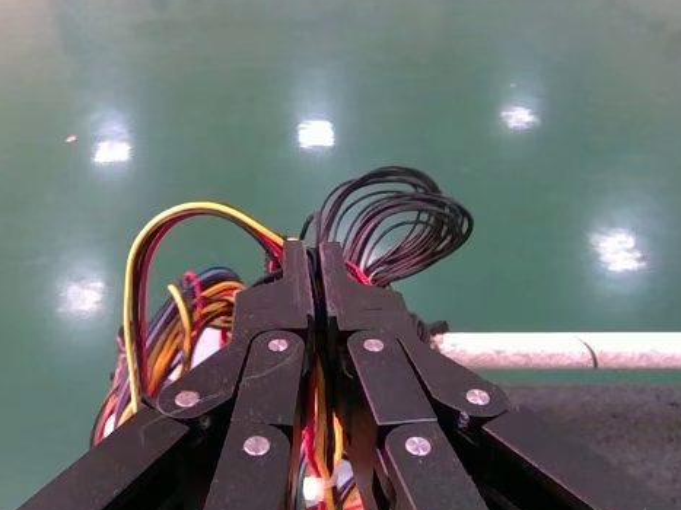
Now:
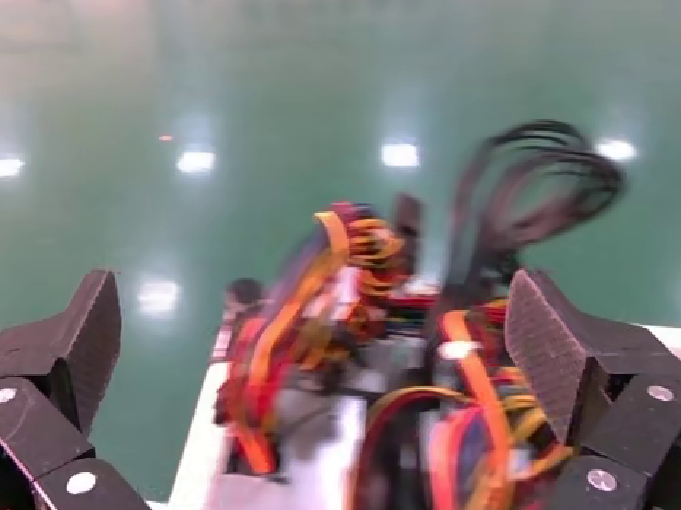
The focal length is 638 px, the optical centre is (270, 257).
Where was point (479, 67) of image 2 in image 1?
[384, 47]
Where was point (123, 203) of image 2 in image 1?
[33, 209]
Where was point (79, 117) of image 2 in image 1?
out of view
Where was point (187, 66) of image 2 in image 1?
[90, 58]
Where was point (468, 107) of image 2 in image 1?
[377, 87]
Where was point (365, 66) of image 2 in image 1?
[273, 50]
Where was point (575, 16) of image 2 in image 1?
out of view
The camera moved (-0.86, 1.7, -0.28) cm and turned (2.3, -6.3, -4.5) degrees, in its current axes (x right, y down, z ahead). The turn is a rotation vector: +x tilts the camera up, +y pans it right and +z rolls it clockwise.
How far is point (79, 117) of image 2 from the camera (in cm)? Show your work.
In image 1: out of view, so can't triangulate
Depth by eye: about 71.6 cm
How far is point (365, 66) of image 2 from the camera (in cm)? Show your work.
In image 1: (273, 50)
Lens distortion: small
Corrected for the turn = (273, 50) rotated by (-2.3, 6.3, 4.5) degrees = (358, 80)
Disparity in y = 80 - 66 = 14 px
Pixels from centre = 80 - 257 = -177 px
Depth = (focal length * move down - pixels from centre * move ahead) / disparity = (638 * 1.7 - (-177) * (-0.28)) / 14 = (1084.6 - 49.56) / 14 = 1035.04 / 14 = 73.9 cm
